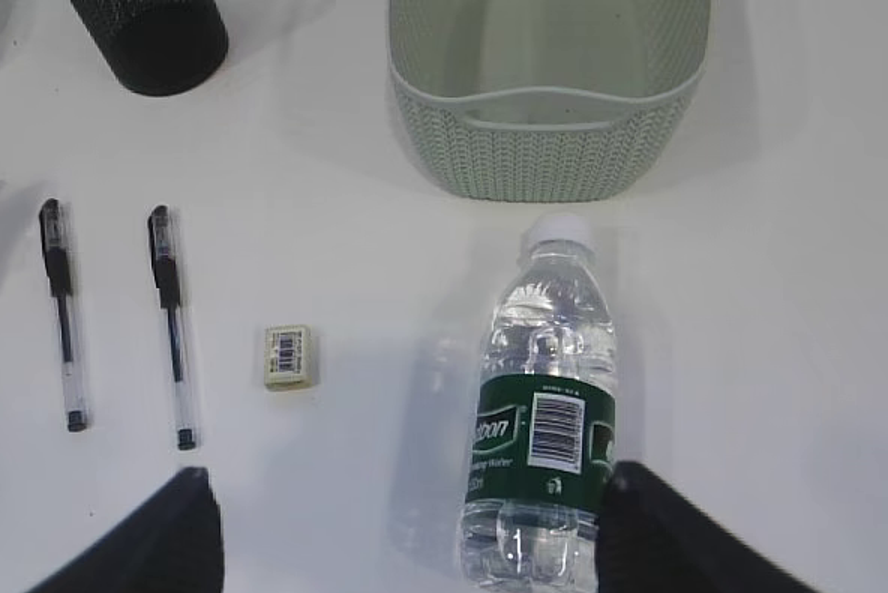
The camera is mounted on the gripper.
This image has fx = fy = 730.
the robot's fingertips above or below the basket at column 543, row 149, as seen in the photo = below
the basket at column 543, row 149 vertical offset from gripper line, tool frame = up 0.6 cm
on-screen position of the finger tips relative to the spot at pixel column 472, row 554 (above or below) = above
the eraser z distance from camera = 37.4 cm
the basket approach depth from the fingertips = 25.8 cm
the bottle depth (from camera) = 30.0 cm
